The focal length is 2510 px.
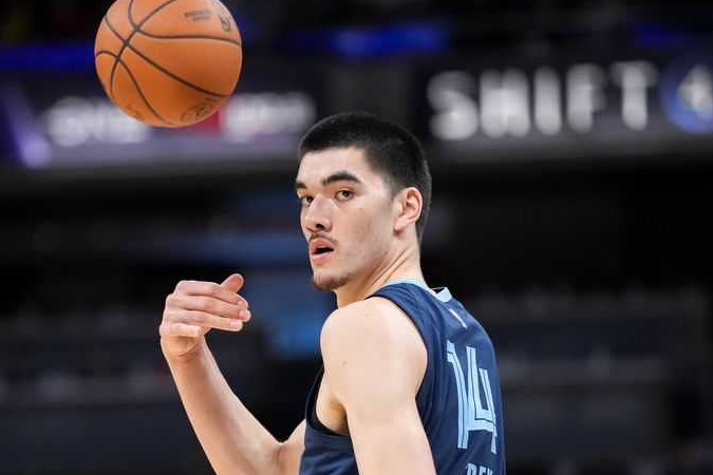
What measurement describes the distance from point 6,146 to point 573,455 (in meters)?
10.4

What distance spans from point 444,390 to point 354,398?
0.38 meters

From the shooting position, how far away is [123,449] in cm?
2505

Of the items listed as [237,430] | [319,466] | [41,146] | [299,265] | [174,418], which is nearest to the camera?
[319,466]

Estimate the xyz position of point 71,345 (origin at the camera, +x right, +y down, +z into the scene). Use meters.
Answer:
(-3.23, 1.23, 28.43)

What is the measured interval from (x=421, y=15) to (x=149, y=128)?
3.55 m

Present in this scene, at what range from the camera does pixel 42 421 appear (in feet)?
82.8

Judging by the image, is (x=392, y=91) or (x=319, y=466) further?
(x=392, y=91)

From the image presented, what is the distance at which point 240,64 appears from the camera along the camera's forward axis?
7.66 m

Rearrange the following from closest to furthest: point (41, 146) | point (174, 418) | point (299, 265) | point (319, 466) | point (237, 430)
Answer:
point (319, 466) < point (237, 430) < point (174, 418) < point (41, 146) < point (299, 265)

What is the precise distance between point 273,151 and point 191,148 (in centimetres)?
110

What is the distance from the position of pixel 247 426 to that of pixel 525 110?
22.1 m

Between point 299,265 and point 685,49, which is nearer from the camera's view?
point 685,49

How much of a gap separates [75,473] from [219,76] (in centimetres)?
1789

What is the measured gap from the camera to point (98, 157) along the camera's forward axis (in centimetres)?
3007

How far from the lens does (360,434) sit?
4818 millimetres

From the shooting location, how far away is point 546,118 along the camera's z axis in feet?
93.0

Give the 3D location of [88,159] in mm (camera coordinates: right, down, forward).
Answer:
(-3225, -933, 30193)

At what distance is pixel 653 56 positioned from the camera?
1088 inches

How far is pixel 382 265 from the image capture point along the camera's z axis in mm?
5656

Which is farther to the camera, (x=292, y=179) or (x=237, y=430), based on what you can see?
(x=292, y=179)

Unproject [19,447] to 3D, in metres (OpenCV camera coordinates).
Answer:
(-3.38, 2.11, 25.21)

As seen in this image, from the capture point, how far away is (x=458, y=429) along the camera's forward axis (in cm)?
524
